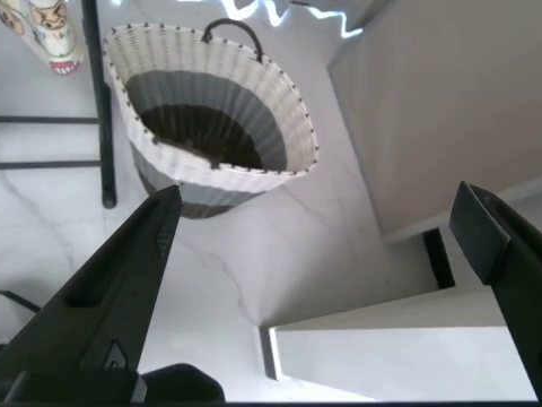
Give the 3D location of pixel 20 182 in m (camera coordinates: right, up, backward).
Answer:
(-0.709, 0.059, -1.064)

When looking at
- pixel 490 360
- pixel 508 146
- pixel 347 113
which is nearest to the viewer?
pixel 490 360

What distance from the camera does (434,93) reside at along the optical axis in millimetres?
1184

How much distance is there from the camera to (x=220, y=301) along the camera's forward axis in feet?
3.708

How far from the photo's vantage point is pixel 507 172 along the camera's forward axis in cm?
99.6

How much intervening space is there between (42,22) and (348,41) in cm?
133.4

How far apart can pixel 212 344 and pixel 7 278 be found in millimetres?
573

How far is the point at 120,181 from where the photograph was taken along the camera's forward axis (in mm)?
1156

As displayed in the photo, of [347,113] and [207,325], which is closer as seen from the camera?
[207,325]

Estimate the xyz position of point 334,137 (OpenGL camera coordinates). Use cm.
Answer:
(25.8, 26.6, -146.5)

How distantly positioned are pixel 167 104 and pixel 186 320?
63.4 cm

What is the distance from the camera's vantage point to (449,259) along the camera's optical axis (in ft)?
4.598

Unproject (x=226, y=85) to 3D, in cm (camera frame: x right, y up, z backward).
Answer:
(-12.8, 34.0, -106.1)

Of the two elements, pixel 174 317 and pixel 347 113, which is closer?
pixel 174 317

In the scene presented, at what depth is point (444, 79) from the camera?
115.0 centimetres

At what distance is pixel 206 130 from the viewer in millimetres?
1164

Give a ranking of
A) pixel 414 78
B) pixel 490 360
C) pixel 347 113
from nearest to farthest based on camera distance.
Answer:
pixel 490 360, pixel 414 78, pixel 347 113

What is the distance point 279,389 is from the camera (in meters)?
1.127

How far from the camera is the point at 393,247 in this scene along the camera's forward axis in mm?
1440

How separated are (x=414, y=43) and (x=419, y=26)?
5.6cm

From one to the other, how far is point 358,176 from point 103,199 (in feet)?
3.040

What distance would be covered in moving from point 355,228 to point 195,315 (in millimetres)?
662

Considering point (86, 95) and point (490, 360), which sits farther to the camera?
point (86, 95)
